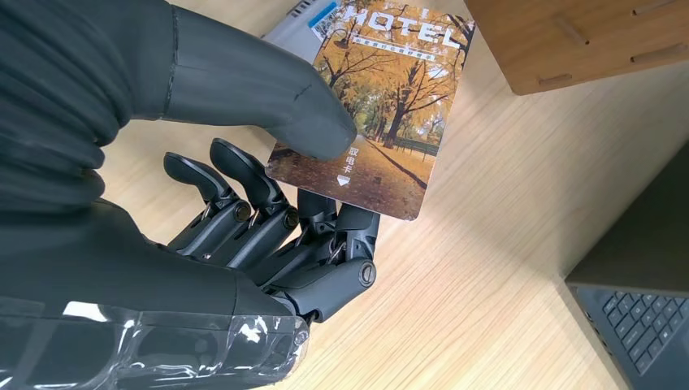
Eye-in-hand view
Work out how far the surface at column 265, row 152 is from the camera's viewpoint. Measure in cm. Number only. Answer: 24.9
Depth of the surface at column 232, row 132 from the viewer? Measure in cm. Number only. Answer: 24.4
